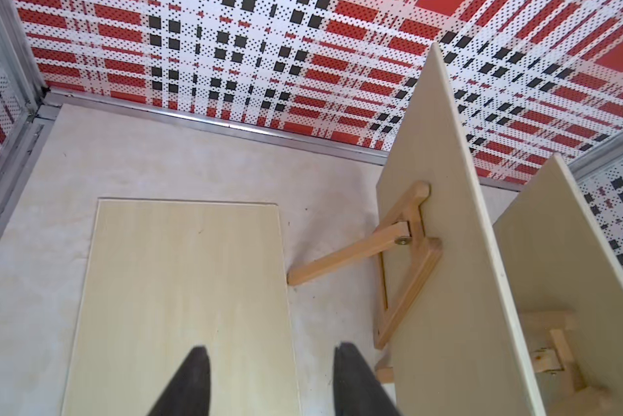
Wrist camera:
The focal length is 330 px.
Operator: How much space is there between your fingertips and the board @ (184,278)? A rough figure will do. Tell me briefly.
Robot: Something like 441 mm.
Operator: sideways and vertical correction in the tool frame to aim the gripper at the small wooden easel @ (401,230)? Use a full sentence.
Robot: Move the gripper 153 mm to the right and 141 mm down.
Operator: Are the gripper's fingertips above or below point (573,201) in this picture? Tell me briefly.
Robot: The gripper's fingertips appear below point (573,201) in the picture.
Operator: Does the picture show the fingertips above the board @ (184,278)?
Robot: No.
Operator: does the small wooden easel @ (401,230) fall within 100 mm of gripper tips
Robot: no
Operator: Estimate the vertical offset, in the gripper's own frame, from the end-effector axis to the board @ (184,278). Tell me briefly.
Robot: You'd move 271 mm down.
